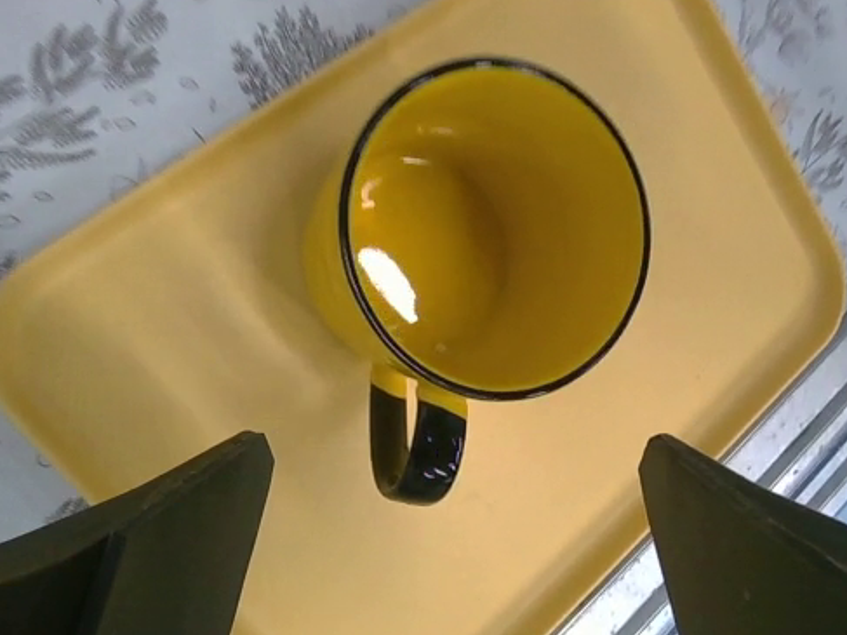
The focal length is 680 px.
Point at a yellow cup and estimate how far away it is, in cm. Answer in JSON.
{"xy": [479, 237], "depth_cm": 25.6}
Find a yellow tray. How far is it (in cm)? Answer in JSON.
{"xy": [162, 333], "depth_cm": 22.2}
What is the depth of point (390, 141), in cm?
22.5
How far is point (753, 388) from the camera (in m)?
0.32
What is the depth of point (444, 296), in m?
0.25
